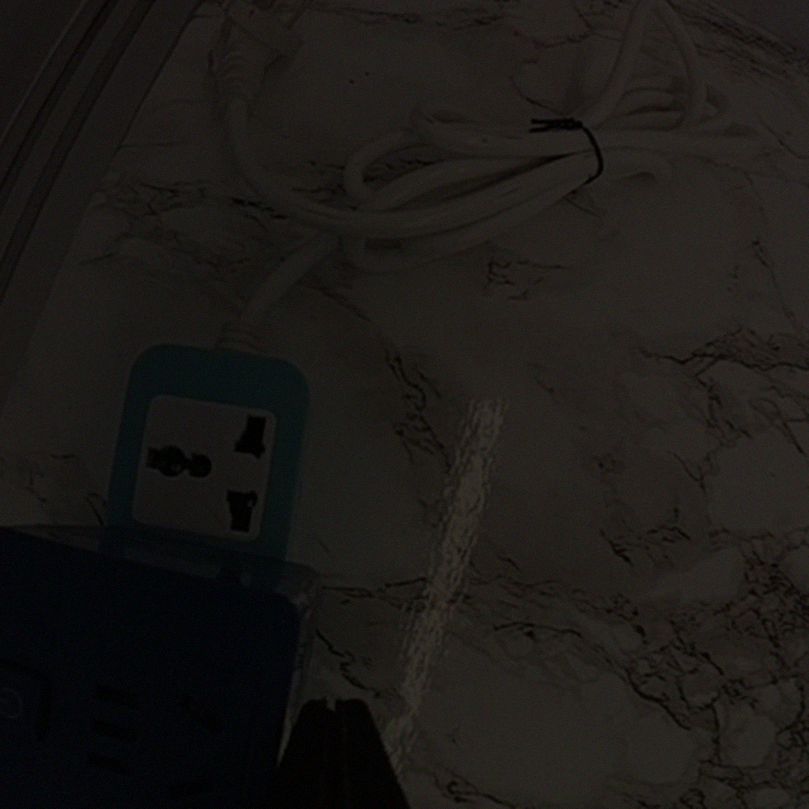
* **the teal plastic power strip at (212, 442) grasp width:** 5 centimetres
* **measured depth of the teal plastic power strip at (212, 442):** 16 centimetres
